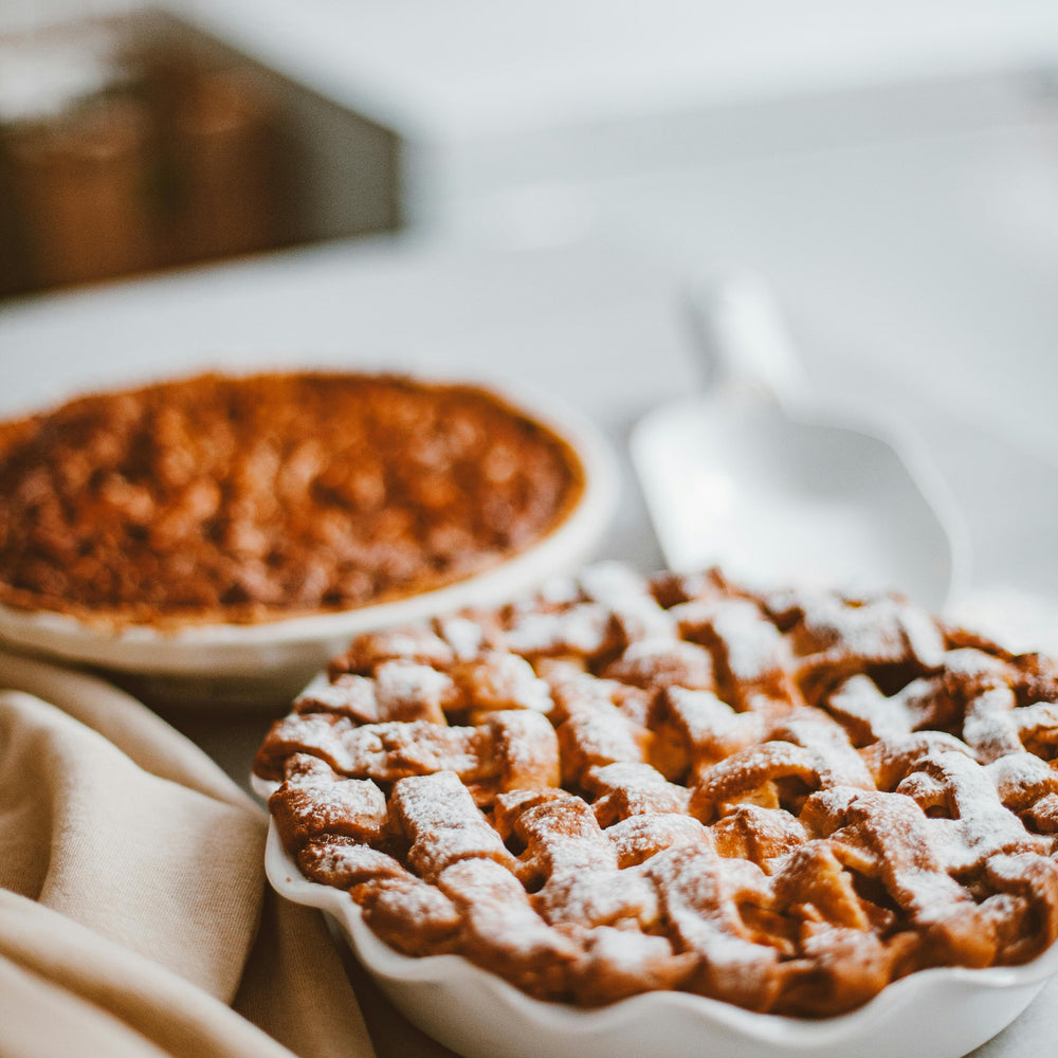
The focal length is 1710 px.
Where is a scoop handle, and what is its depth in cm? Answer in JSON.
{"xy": [746, 340], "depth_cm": 71.9}
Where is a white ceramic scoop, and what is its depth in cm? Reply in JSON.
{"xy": [789, 472], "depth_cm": 64.6}
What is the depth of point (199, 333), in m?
0.809
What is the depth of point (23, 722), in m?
0.506
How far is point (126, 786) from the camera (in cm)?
48.6
